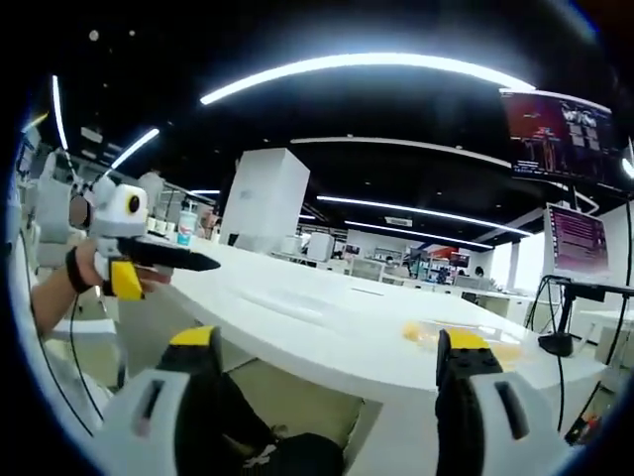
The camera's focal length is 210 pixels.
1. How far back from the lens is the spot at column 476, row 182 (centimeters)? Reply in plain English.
Measured from the camera, the spot at column 476, row 182 is 310.9 centimeters away.
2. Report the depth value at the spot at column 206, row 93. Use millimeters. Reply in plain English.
In this image, the depth of the spot at column 206, row 93 is roughly 2075 millimeters.
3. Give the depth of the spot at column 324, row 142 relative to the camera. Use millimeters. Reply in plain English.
The camera sees the spot at column 324, row 142 at a depth of 3360 millimeters.
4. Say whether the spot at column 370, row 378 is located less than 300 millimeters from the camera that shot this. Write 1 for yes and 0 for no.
1
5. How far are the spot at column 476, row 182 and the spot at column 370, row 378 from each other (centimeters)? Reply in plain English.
Taking depth into account, the spot at column 476, row 182 and the spot at column 370, row 378 are 423.3 centimeters apart.
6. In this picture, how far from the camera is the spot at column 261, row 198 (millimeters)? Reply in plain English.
The distance between the lens and the spot at column 261, row 198 is 3421 millimeters.
